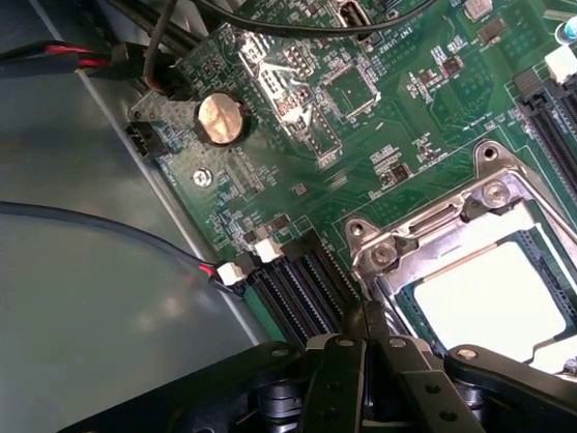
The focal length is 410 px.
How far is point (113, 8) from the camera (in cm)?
18.7
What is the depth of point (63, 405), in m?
0.106
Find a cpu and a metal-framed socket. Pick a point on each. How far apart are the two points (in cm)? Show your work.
Cpu: at (490, 294), depth ≈ 14.5 cm
Metal-framed socket: at (488, 199), depth ≈ 14.0 cm
Offset in the image plane ≈ 3.4 cm
Depth offset = 14.5 - 14.0 = 0.5 cm
Distance = sqrt(offset in the image plane^2 + depth offset^2) = sqrt(3.4^2 + 0.5^2) = 3.4 cm
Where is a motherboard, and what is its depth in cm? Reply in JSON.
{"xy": [341, 83], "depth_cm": 15.2}
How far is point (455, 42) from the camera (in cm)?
13.8
